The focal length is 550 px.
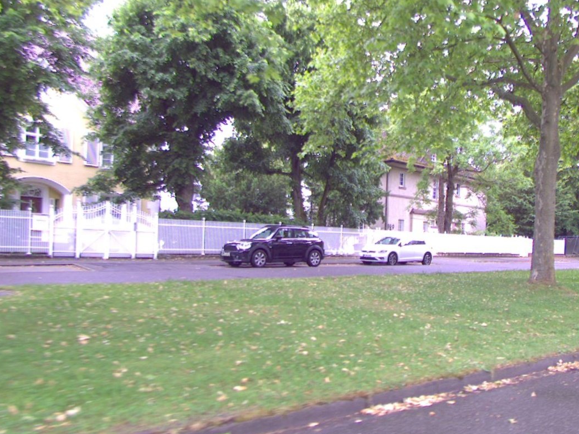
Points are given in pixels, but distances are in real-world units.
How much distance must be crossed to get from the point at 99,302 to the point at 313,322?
317 centimetres

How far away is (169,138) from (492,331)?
20036 mm

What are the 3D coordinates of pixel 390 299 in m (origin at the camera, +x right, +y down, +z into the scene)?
(2.04, 1.60, 10.87)

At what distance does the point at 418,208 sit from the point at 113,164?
26265mm

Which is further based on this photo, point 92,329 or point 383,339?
point 383,339

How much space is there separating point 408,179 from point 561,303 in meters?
33.6

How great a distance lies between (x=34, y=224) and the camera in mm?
20772

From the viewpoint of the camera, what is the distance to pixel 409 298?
1107 centimetres

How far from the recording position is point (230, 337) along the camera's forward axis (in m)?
7.08

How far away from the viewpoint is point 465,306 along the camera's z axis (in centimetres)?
1061

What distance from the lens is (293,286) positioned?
38.3 ft

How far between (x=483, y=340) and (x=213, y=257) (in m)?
18.0

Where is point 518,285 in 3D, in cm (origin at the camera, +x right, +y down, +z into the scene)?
(586, 169, 1343)

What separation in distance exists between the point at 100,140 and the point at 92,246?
7.73 m

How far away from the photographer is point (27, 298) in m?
8.41

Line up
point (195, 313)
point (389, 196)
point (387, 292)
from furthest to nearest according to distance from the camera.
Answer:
point (389, 196)
point (387, 292)
point (195, 313)

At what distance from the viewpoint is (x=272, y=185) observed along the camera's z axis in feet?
133

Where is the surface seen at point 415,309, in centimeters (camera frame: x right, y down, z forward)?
(239, 167, 1015)

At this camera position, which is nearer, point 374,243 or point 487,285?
point 487,285

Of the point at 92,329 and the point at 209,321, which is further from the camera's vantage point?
the point at 209,321

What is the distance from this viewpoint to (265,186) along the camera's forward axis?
40.7 metres

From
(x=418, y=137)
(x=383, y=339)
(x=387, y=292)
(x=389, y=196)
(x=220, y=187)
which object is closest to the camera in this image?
(x=383, y=339)

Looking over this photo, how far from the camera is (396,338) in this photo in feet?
25.1
